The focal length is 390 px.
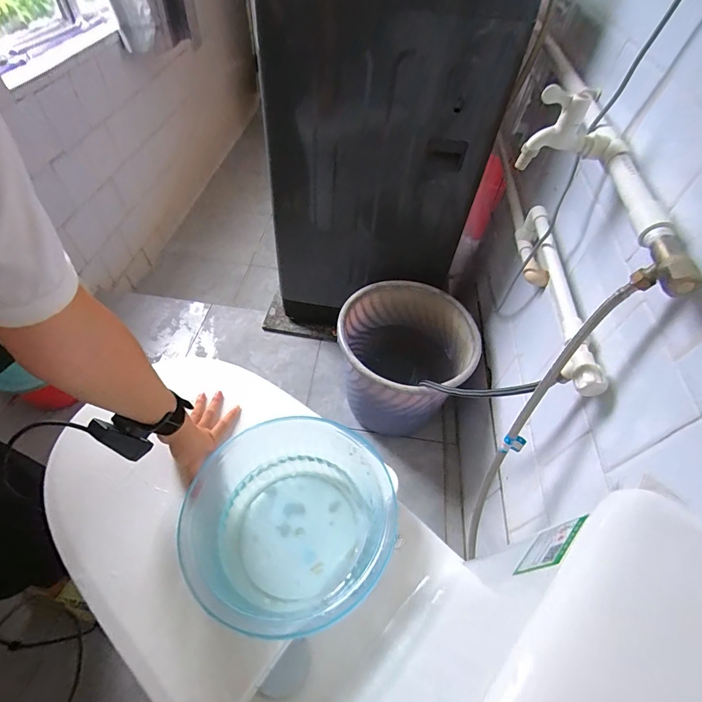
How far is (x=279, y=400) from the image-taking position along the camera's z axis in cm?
64.8

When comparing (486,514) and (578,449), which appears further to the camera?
(486,514)

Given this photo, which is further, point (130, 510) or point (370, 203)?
point (370, 203)

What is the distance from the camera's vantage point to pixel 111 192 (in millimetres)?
1385

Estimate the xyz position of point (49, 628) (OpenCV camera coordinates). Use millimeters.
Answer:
(-532, 491, 679)

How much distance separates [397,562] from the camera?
535 mm

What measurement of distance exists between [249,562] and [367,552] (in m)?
0.14

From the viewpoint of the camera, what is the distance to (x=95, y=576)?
1.505 feet

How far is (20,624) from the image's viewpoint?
67.5 cm

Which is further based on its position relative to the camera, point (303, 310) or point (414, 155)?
point (303, 310)

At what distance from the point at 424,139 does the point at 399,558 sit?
0.79m

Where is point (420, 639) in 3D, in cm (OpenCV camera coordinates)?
(8.3, 34.6, 46.1)

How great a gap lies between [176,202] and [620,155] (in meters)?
1.77

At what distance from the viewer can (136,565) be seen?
0.47m

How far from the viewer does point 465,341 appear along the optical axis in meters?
0.99

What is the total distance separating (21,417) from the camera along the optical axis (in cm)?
102.9

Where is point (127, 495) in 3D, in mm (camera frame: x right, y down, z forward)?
(-303, 196, 522)

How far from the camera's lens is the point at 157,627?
0.43 metres

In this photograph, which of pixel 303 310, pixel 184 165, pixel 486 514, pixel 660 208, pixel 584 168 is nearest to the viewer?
pixel 660 208

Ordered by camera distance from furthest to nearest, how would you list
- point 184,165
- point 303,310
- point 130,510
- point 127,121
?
point 184,165 → point 127,121 → point 303,310 → point 130,510

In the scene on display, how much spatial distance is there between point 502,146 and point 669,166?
0.66m

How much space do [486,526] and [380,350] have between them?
554mm

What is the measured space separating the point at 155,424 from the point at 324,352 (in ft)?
2.69
